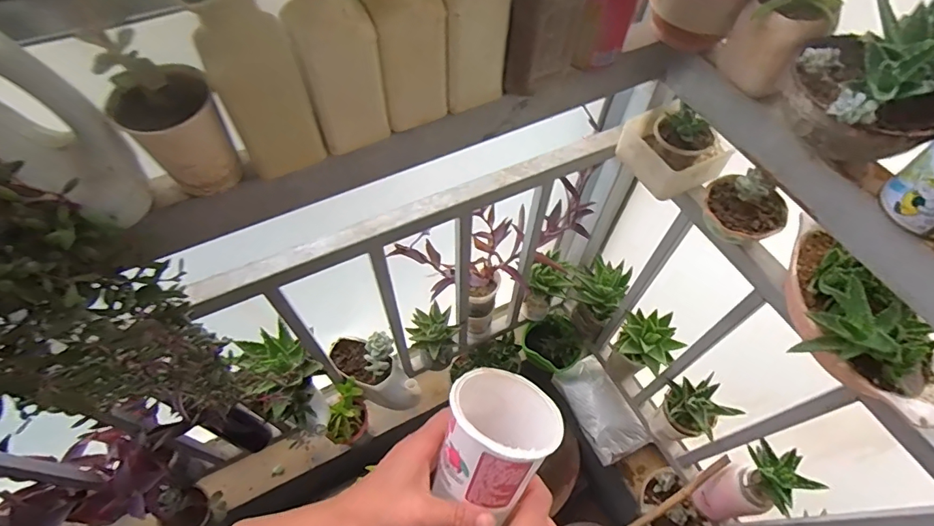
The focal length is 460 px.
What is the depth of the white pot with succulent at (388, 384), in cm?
87.9
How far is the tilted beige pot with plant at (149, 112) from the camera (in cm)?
34.2
